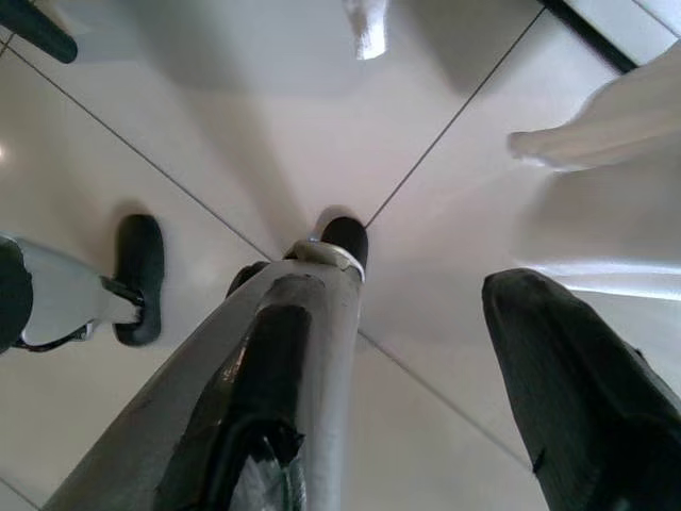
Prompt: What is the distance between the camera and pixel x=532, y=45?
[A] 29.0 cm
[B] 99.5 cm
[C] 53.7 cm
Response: C

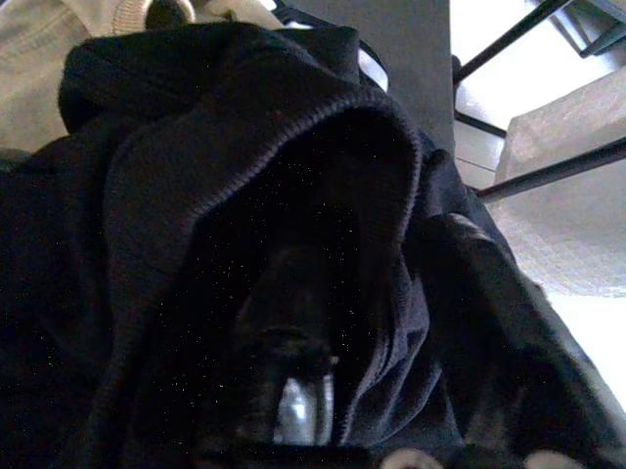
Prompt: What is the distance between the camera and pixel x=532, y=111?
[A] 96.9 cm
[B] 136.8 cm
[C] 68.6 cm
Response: C

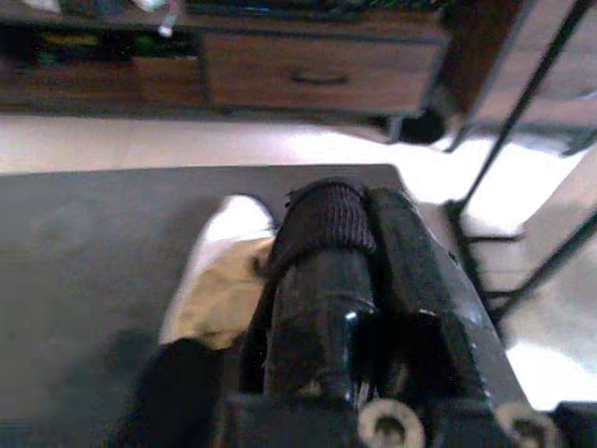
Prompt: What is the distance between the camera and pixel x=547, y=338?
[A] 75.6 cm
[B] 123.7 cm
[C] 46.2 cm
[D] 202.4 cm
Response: A

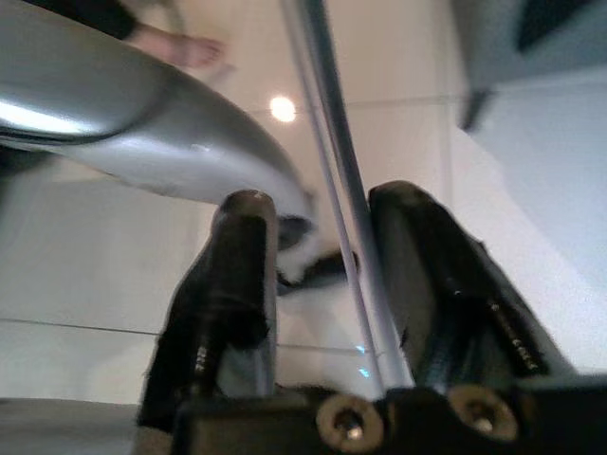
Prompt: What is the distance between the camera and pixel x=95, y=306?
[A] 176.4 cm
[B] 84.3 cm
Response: B

